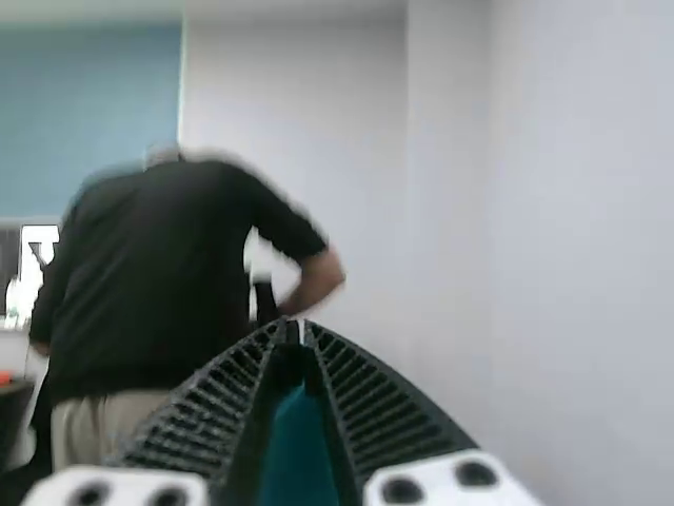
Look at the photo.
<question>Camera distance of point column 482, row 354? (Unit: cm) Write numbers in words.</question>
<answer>one hundred eighteen centimetres</answer>
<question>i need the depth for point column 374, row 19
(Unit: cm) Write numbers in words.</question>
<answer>one hundred forty-seven centimetres</answer>
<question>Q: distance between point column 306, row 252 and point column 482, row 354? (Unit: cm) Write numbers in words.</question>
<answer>sixty-two centimetres</answer>
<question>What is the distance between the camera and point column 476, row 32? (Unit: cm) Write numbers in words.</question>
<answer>one hundred twenty-four centimetres</answer>
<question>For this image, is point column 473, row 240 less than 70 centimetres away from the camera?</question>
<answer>no</answer>
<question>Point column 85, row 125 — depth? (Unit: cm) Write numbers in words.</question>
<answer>one hundred seventy-three centimetres</answer>
